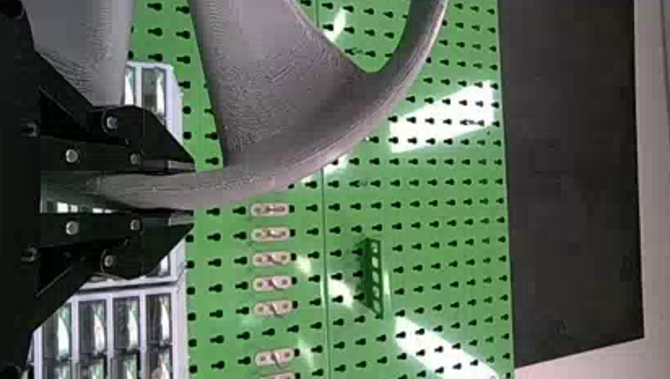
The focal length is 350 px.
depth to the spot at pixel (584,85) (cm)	108
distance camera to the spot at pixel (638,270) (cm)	111
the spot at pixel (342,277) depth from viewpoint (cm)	75
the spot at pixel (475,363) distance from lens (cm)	84
